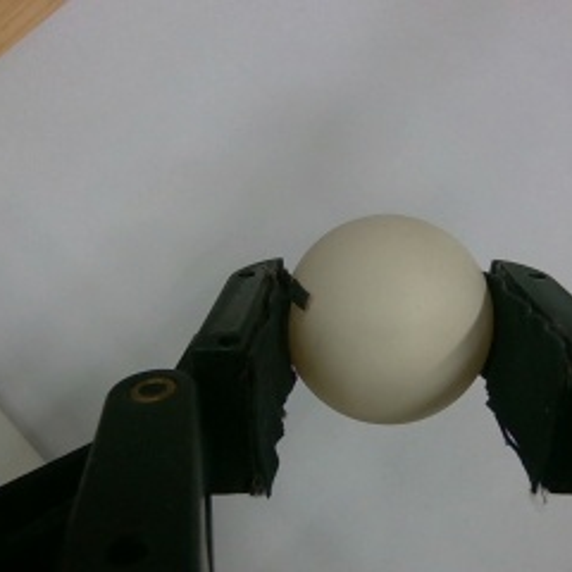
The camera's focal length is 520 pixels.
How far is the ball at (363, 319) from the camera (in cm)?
9.7
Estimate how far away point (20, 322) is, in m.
0.223
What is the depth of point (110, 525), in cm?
5.0
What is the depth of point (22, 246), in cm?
23.1
